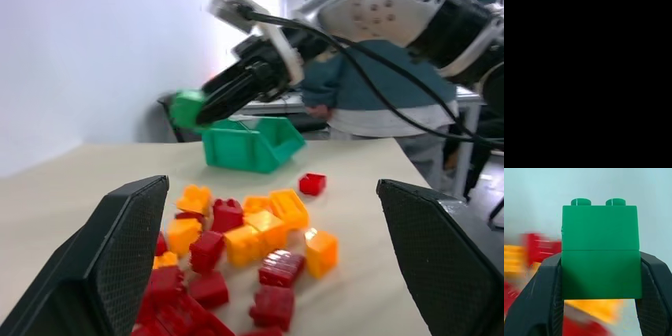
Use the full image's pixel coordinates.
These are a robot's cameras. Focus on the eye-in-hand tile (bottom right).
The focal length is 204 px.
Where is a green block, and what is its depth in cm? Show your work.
Pixel: (599, 253)
Edge pixels: (562, 275), (640, 274)
Size in pixels = sqrt((640 - 562)^2 + (275 - 274)^2) = 78 px
Actual size ≈ 3.1 cm
Distance from the camera = focal length * actual size / size in pixels = 204 * 3.1 / 78 = 8.1 cm
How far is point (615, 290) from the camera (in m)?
0.080
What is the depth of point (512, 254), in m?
0.194
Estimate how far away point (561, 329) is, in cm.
7.8
